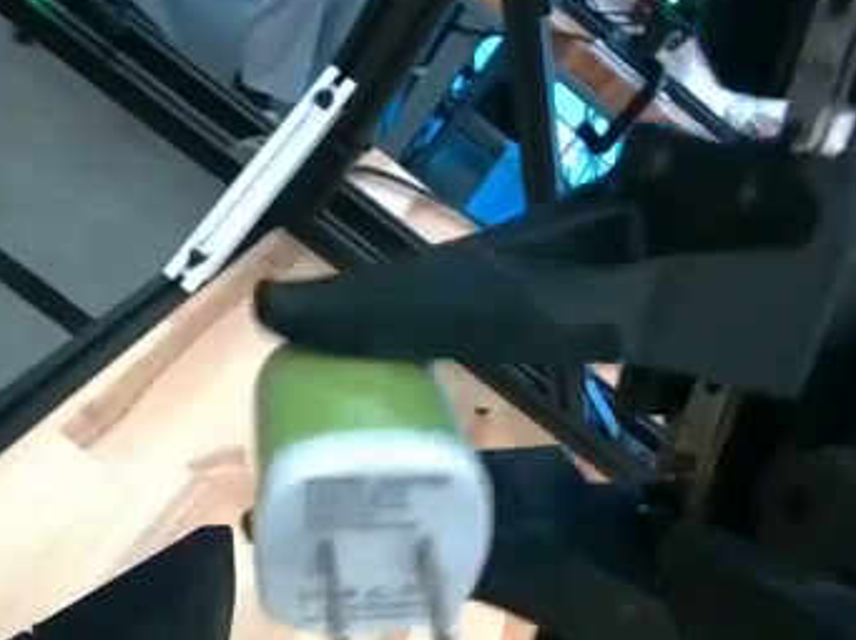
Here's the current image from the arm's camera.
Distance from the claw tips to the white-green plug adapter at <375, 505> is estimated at 2 centimetres.
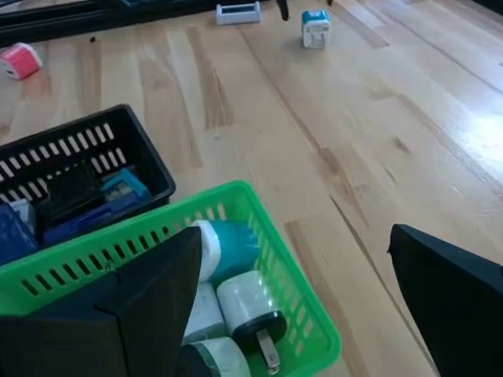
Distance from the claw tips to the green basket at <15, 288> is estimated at 17 centimetres.
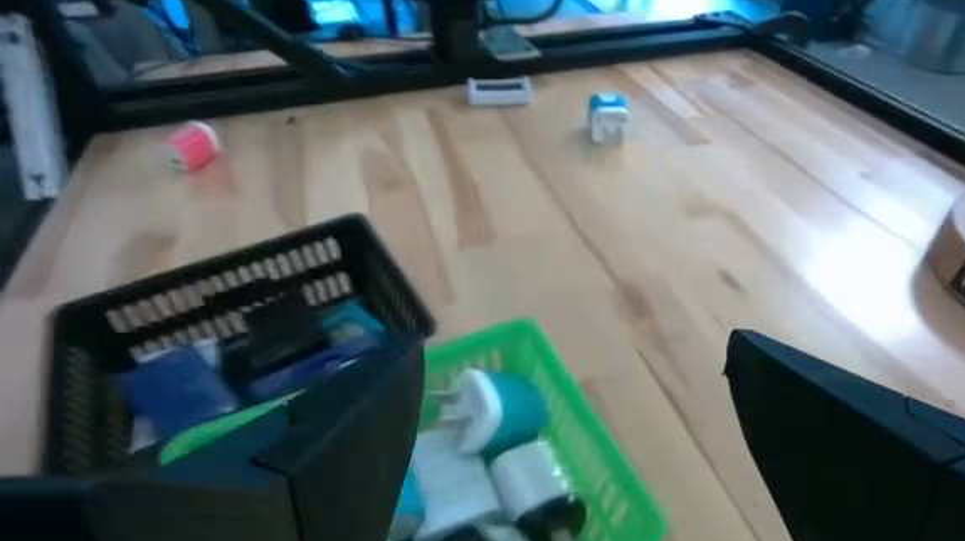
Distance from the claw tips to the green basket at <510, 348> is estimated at 14 centimetres.
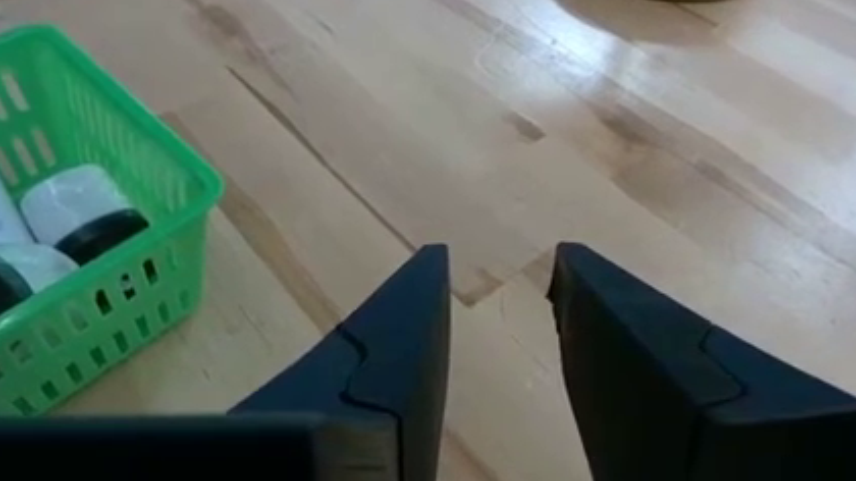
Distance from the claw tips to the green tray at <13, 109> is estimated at 21 centimetres.
